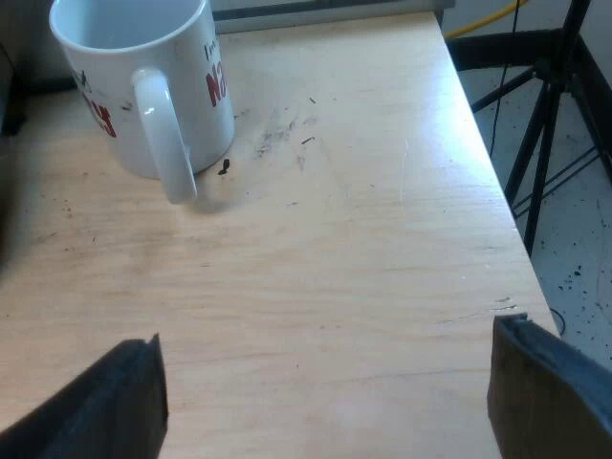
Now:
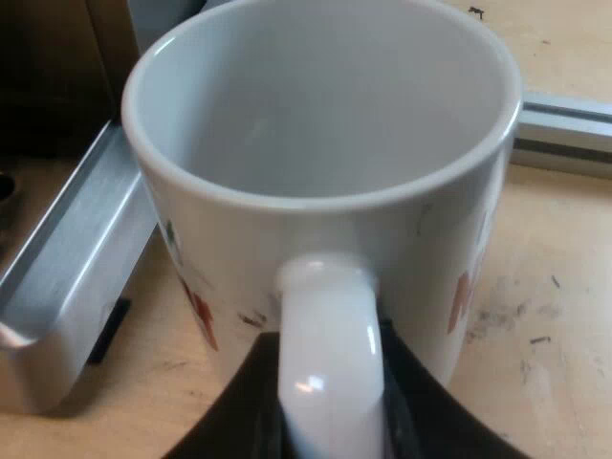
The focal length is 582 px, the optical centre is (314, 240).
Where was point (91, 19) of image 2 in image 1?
out of view
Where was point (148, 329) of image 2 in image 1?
[16, 221]
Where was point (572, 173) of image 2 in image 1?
[311, 24]
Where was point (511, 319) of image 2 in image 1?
[286, 133]
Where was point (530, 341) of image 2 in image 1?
[301, 143]
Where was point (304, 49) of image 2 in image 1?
out of view
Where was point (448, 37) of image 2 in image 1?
out of view
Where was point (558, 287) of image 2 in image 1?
[315, 103]
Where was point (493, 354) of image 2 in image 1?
[278, 158]
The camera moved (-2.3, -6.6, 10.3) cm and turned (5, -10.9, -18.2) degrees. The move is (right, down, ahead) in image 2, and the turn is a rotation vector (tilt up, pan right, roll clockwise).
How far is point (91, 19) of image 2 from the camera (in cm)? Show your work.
Match in image 1: out of view, so can't triangulate
Depth by eye ≈ 24.4 cm
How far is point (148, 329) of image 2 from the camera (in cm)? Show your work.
Match in image 1: (16, 221)
Lens distortion: small
Without the rotation = (16, 221) rotated by (-5, 10.9, 18.2) degrees = (155, 202)
Disparity in y = 202 − 329 = -127 px
Pixels from centre = 202 − 240 = -38 px
Depth = (focal length × move down − pixels from centre × move ahead) / disparity = (582 × (-6.6) − (-38) × 10.3) / (-127) = (-3841.2 − (-391.4)) / (-127) = -3449.8 / (-127) = 27.2 cm
